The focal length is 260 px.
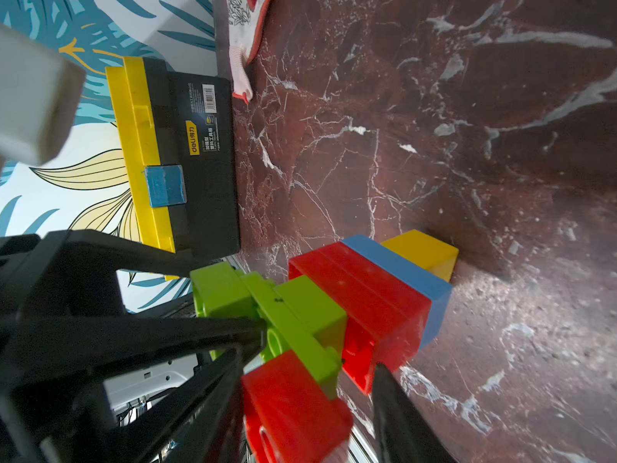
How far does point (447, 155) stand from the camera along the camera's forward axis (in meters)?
0.16

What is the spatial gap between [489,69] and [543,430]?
0.19 metres

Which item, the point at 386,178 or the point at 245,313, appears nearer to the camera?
the point at 245,313

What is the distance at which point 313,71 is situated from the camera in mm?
258

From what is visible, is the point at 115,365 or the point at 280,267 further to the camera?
the point at 280,267

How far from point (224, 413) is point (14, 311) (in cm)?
6.8

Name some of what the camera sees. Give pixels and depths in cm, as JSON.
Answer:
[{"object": "red brick", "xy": [295, 400], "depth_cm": 7.9}]

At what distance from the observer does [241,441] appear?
0.09m

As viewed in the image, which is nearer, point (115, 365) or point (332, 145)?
point (115, 365)

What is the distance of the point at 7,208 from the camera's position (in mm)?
476

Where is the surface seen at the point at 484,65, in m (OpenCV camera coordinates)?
(0.094, -0.083, 0.137)

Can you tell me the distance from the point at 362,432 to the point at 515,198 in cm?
28.7

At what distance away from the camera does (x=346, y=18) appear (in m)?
0.21

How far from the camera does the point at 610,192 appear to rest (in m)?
0.11

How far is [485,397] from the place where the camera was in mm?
171

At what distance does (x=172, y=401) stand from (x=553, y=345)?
0.18 m

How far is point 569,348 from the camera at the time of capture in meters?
0.13

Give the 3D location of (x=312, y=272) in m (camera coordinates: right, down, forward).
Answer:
(0.002, 0.020, 0.135)
